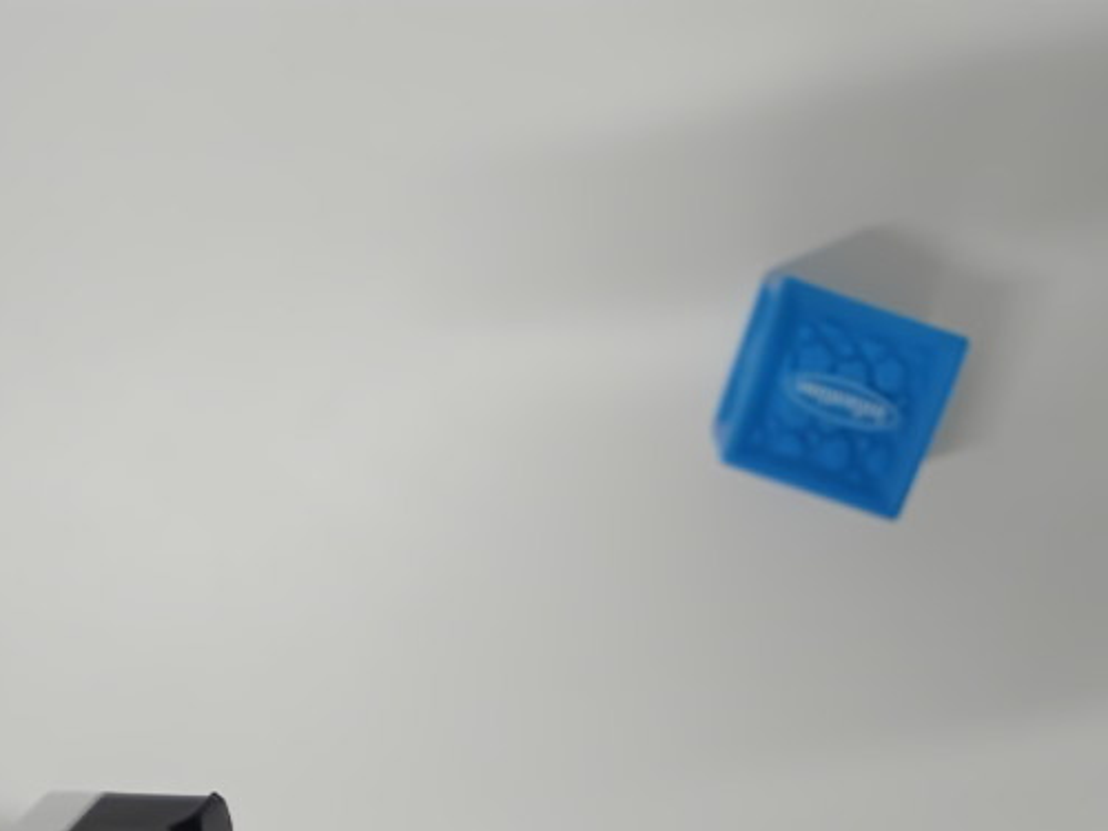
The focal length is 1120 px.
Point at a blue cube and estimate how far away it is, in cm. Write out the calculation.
Location: (840, 382)
Edges: (804, 487), (869, 304)
Apparent size = sqrt((869 - 804)^2 + (487 - 304)^2) = 194 px
Actual size: about 5.3 cm
Distance = focal length * actual size / apparent size = 1120 * 5.3 / 194 = 30.6 cm
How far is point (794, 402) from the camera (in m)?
0.307
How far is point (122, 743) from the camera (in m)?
0.379
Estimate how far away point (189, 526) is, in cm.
36.1
